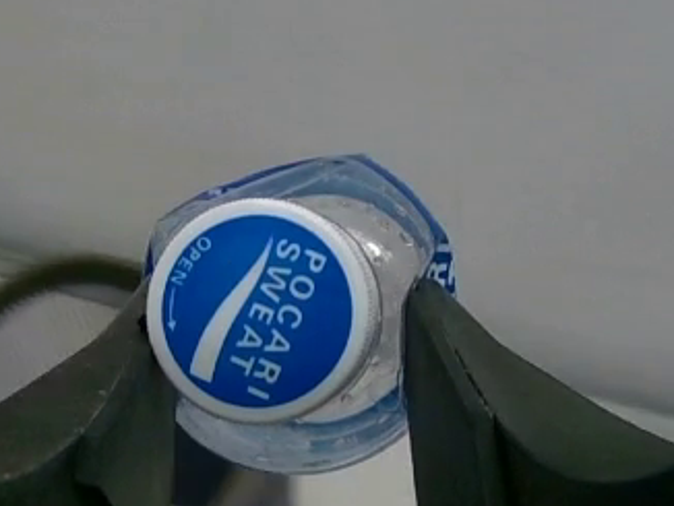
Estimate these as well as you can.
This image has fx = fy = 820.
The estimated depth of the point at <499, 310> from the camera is 0.87 metres.
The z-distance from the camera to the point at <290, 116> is 0.80 metres.
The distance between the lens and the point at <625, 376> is 0.86 metres.
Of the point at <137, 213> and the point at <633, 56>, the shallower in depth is the point at <633, 56>.
